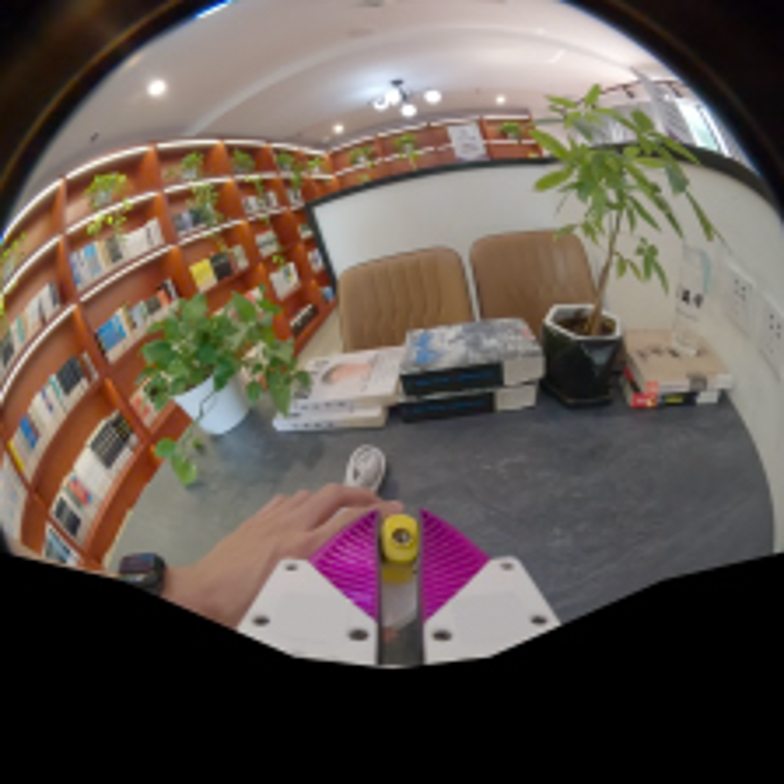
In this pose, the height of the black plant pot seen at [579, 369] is 11.2 centimeters.
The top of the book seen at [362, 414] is 2.4 centimeters above the work surface.
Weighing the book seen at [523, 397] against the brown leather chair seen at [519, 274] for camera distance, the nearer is the book.
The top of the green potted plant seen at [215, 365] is 26.8 centimeters above the work surface.
